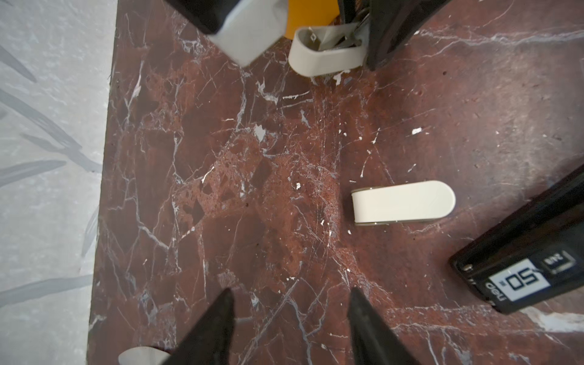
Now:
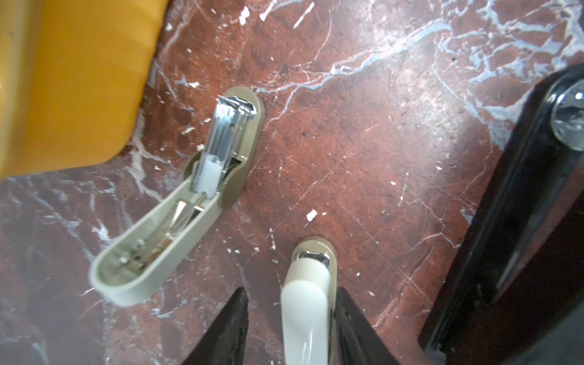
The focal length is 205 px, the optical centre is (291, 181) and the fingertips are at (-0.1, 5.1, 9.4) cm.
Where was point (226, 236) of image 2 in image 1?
[343, 121]
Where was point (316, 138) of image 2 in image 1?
[452, 79]
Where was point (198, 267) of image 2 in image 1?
[311, 133]
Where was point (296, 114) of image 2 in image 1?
[446, 58]
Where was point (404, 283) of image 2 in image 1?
[463, 209]
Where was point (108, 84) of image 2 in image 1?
out of view
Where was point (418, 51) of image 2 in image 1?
[574, 45]
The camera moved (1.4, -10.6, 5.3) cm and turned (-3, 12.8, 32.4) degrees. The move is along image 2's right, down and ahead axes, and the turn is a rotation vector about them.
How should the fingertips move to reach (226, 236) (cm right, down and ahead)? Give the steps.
Match in image 1: (343, 121)
Lens distortion: small
With the camera's turn undone = (343, 121) rotated by (3, -12.8, -32.4) degrees = (256, 104)
Disparity in y = 104 − 236 = -132 px
Pixels from centre = 104 − 181 = -77 px
Depth = (focal length × move down − pixels from centre × move ahead) ÷ disparity = (205 × (-10.6) − (-77) × 5.3) ÷ (-132) = (-2173 − (-408.1)) ÷ (-132) = -1764.9 ÷ (-132) = 13.4 cm
Right of the camera ≈ -4.2 cm
Down from the camera ≈ 3.3 cm
From the fingertips = (right, down, depth) − fingertips = (-4.2, 3.3, 13.4) − (-0.1, 5.1, 9.4) = (-4.1, -1.8, 4.0) cm
Between the fingers? no
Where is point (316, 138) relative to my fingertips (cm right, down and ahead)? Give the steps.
Match in image 1: (452, 79)
Lens distortion: small
With the camera's turn undone = (452, 79) rotated by (3, -12.8, -32.4) degrees = (321, 23)
Disparity in y = 23 − 138 = -115 px
Pixels from centre = 23 − 181 = -158 px
Depth = (focal length × move down − pixels from centre × move ahead) ÷ disparity = (205 × (-10.6) − (-158) × 5.3) ÷ (-115) = (-2173 − (-837.4)) ÷ (-115) = -1335.6 ÷ (-115) = 11.6 cm
Right of the camera = (x − centre x) × depth ÷ focal length = (316 − 291) × 11.6 ÷ 205 = 1.4 cm
Down from the camera = (y − centre y) × depth ÷ focal length = (138 − 181) × 11.6 ÷ 205 = -2.4 cm
From the fingertips = (right, down, depth) − fingertips = (1.4, -2.4, 11.6) − (-0.1, 5.1, 9.4) = (1.5, -7.5, 2.2) cm
Between the fingers? no
